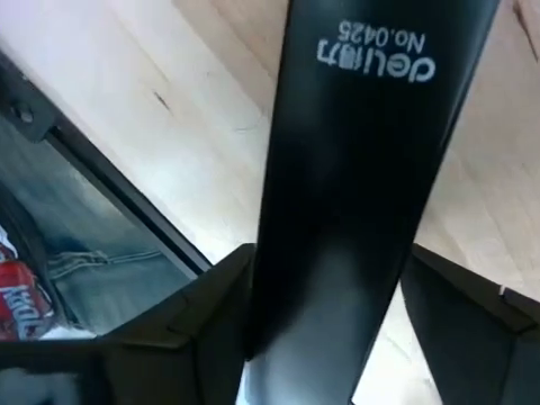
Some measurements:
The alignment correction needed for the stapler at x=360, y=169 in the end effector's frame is 0.1 centimeters to the right and 3.7 centimeters up.
